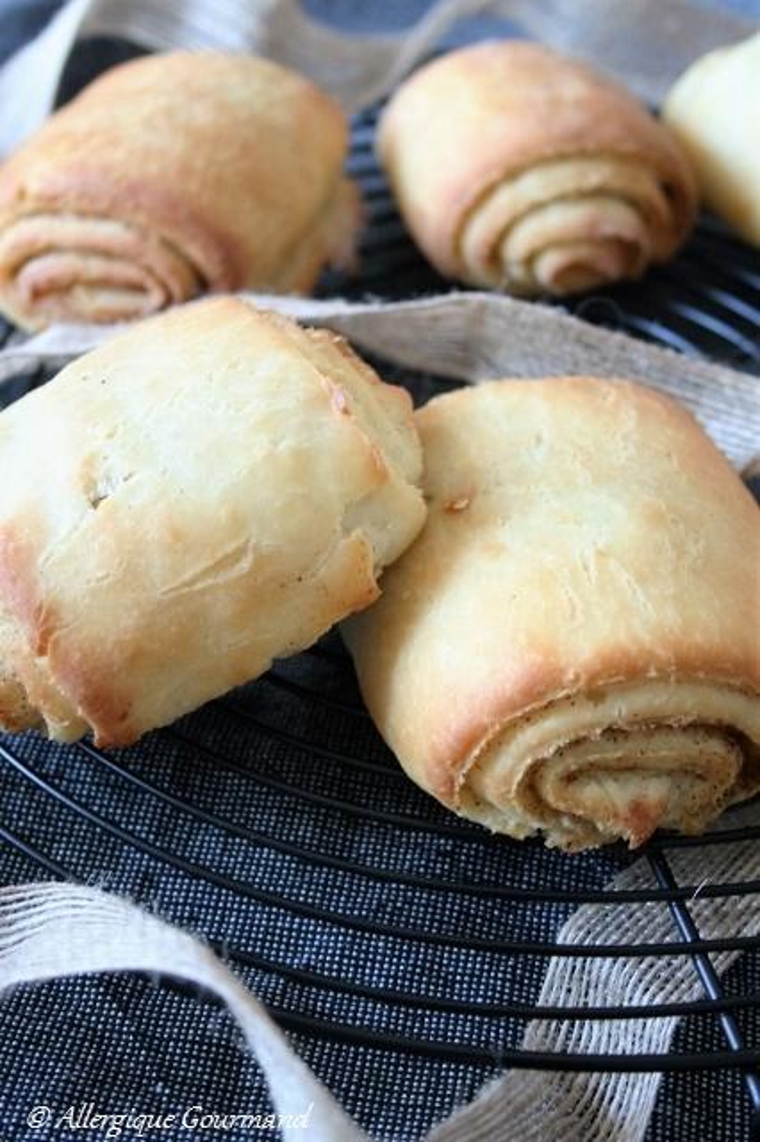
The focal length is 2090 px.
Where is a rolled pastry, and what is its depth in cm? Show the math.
Position in the image: (532, 173)
Opposite edges: (382, 120), (689, 227)
Span in pixels = √((689 − 382)² + (227 − 120)²) = 325 px
Physical span ≈ 8.0 cm
Distance = focal length × physical span / span in pixels = 2090 × 8.0 / 325 = 51.4 cm
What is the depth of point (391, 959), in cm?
40.2
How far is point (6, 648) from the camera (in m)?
0.386
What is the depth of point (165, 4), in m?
0.591
